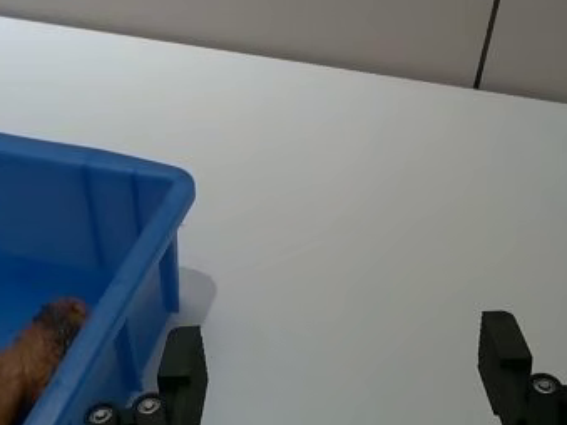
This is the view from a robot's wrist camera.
| estimated depth of the blue box located at (x=132, y=196) | 311 millimeters |
| farther item, the spot at pixel (x=280, y=271) vs the spot at pixel (x=228, y=375) | the spot at pixel (x=280, y=271) |
| the spot at pixel (x=54, y=419) vs the spot at pixel (x=514, y=400) nearer | the spot at pixel (x=514, y=400) |
| the spot at pixel (x=514, y=400) → the spot at pixel (x=228, y=375) length | 178 millimeters |
| lens-to-spot at pixel (x=161, y=218) distance | 280 millimeters |
